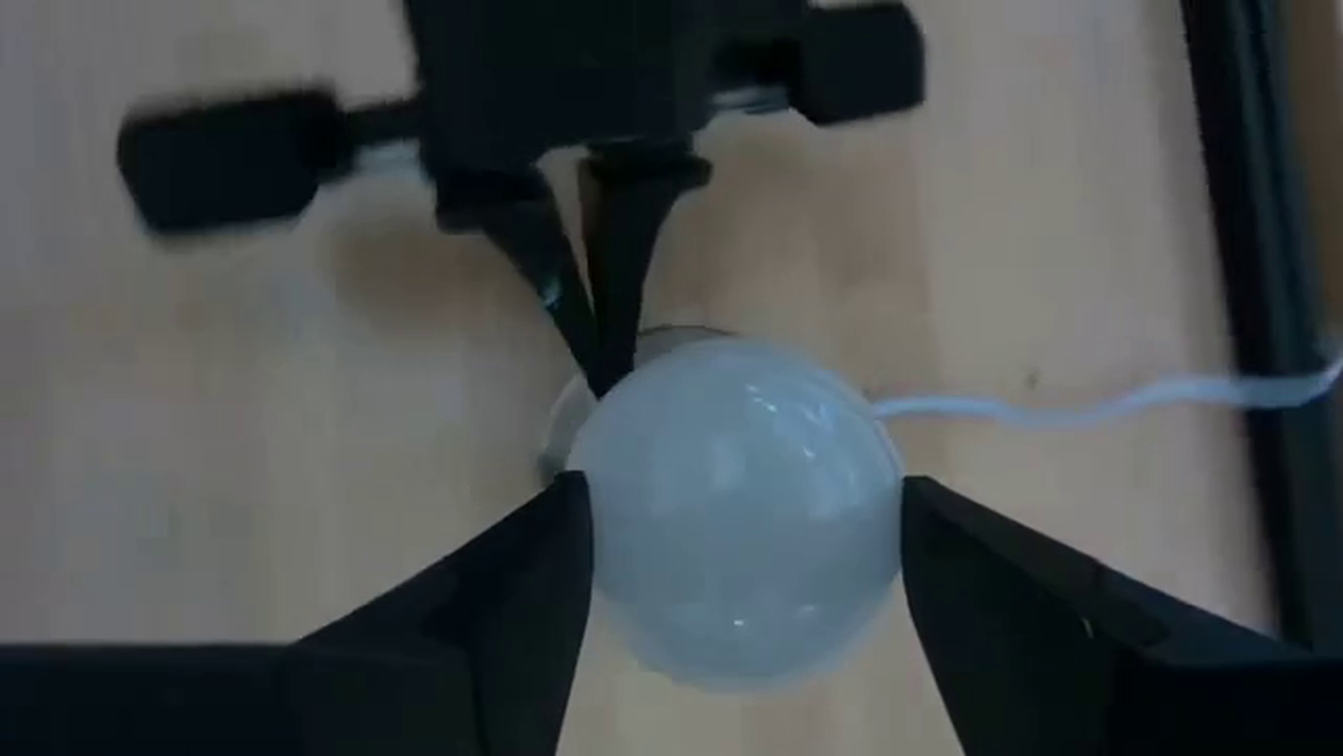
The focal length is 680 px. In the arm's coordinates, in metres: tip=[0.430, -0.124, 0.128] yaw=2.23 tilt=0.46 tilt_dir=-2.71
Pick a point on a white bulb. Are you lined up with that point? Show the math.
White bulb: at (735, 454)
Going straight down, the gripper lands at: (740, 496)
Error right in the picture ≈ -0.002 m
Error up in the picture ≈ 0.006 m
Picture right, in the arm's axes = (cos(yaw), sin(yaw)) = (cos(2.23), sin(2.23)) = (-0.612, 0.790)
Picture up, in the arm's axes = (-sin(yaw), cos(yaw)) = (-0.790, -0.612)
Move = error right × picture right + error up × picture up = -0.002 × (-0.612, 0.790) + 0.006 × (-0.790, -0.612) = (-0.004, -0.005) m
New position = tip + move = (0.430, -0.124) + (-0.004, -0.005) = (0.426, -0.129) m
Length of the move = √((-0.004)² + (-0.005)²) = 0.006 m
Lined up (within 0.02 m)? 0.006 < 0.02, so yes
